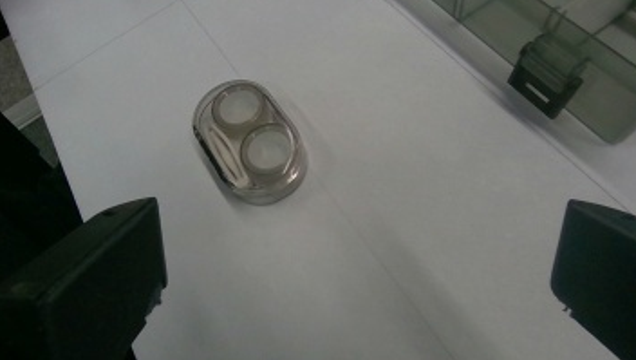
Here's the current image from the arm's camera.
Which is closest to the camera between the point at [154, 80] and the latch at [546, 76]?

the latch at [546, 76]

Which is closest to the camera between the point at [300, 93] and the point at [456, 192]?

the point at [456, 192]

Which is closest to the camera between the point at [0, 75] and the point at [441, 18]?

the point at [441, 18]

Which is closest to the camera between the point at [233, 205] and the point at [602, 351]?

the point at [602, 351]

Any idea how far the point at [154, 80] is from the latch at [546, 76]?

around 20.1cm

